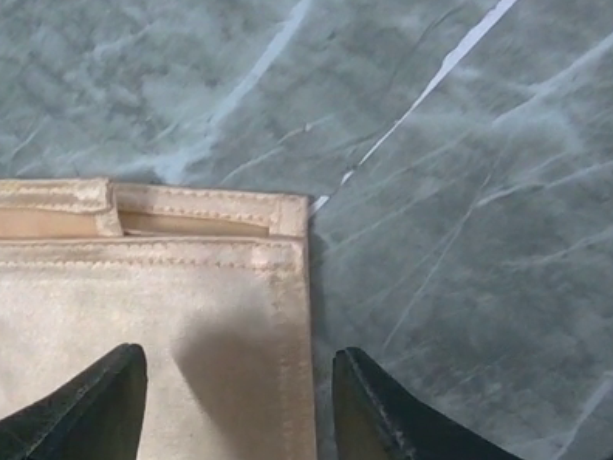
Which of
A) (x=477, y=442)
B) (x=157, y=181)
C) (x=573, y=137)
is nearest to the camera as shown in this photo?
(x=477, y=442)

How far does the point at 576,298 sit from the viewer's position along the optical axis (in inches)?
5.96

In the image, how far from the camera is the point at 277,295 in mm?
165

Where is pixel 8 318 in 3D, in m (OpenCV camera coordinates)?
(-0.083, 0.025, 0.181)

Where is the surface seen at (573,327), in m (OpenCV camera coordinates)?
(0.059, 0.022, 0.152)

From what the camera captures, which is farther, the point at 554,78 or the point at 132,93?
the point at 132,93

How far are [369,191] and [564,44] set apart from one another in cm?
5.3

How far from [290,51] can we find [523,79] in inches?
2.14

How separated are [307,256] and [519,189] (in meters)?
0.051

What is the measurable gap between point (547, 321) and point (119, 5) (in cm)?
13.1

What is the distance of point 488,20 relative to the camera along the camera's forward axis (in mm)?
157

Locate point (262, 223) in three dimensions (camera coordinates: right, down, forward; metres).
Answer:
(-0.011, -0.001, 0.165)

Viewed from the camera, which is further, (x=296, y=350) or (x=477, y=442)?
(x=296, y=350)

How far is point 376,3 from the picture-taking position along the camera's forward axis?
16.2 centimetres

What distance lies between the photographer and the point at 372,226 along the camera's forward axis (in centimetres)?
16.1

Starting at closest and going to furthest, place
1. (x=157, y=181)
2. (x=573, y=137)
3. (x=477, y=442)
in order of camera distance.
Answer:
(x=477, y=442) < (x=573, y=137) < (x=157, y=181)

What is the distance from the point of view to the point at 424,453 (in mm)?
83

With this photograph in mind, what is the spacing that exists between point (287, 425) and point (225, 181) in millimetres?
63

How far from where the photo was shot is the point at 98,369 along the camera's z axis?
0.125 m

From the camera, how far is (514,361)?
15.4 centimetres

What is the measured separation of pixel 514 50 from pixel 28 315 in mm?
141

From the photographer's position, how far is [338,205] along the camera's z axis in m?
0.163
